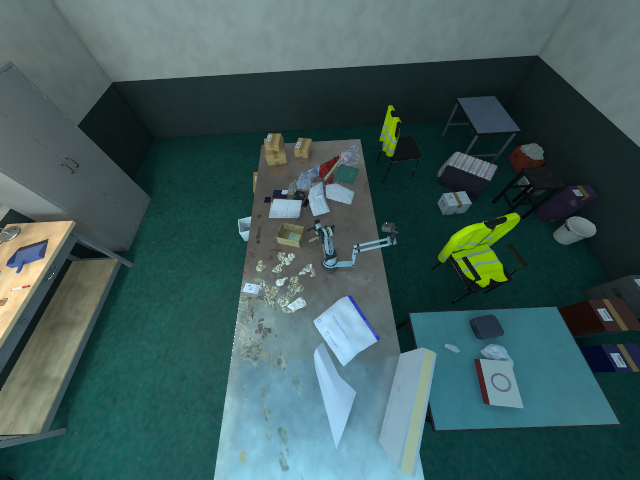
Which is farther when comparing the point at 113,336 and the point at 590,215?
the point at 590,215

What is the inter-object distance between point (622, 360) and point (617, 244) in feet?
4.660

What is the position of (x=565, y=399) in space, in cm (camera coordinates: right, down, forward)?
(160.2, 104.1, 150.3)

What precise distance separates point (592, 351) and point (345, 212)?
246.3cm

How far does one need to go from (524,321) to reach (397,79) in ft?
11.871

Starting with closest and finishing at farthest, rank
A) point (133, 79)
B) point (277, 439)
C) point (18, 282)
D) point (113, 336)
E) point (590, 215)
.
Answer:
point (277, 439)
point (18, 282)
point (113, 336)
point (590, 215)
point (133, 79)

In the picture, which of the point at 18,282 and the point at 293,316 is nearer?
the point at 293,316

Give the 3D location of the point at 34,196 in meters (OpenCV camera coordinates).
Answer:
(-2.640, -0.402, 2.130)

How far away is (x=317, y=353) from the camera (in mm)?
1619

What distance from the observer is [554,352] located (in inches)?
64.55

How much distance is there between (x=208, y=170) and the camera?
3.790m

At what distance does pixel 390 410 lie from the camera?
4.502 feet

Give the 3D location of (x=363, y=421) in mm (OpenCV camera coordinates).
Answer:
(272, 1135, 1441)

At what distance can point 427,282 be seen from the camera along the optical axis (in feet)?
8.833

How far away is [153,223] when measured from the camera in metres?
3.287

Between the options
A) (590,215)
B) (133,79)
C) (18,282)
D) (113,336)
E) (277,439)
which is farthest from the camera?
(133,79)

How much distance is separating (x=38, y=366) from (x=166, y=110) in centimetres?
376.5

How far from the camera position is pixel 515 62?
11.238ft

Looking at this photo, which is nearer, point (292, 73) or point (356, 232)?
point (356, 232)

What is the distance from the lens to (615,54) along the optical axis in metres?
2.488

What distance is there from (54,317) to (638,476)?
5.448 meters

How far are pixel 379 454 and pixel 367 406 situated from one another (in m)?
0.235

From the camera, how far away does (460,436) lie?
199.4 cm
